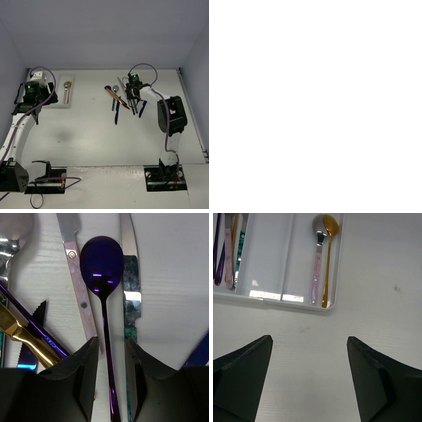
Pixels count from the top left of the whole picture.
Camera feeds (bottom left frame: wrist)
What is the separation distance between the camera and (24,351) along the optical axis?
0.573 ft

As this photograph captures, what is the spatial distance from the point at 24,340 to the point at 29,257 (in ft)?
0.252

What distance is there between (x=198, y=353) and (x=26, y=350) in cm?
17.6

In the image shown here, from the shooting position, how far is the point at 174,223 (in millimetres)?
151

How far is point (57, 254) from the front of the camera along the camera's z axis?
6.22 inches

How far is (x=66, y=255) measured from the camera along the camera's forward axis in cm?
15.4

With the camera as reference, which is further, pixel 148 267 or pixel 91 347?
pixel 148 267

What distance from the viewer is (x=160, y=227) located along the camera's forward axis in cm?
15.2

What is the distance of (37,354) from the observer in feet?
0.548

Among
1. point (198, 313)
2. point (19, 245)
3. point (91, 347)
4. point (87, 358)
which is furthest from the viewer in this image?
point (198, 313)

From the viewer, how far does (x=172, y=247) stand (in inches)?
6.12

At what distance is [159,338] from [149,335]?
11 millimetres

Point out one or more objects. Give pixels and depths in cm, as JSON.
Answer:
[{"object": "silver spoon", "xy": [5, 235], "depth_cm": 14.5}, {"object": "pink-handled knife", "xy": [80, 287], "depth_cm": 15.9}, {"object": "teal-handled knife", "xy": [130, 300], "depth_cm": 16.3}, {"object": "purple spoon", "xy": [102, 262], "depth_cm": 14.4}, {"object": "gold knife", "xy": [3, 318], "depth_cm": 15.8}]

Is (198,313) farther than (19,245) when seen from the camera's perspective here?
Yes

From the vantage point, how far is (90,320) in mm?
165

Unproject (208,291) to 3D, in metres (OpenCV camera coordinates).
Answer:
(0.102, -0.025, 0.163)

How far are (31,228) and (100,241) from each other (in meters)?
0.059

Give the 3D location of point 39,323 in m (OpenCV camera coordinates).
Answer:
(-0.063, 0.006, 0.168)
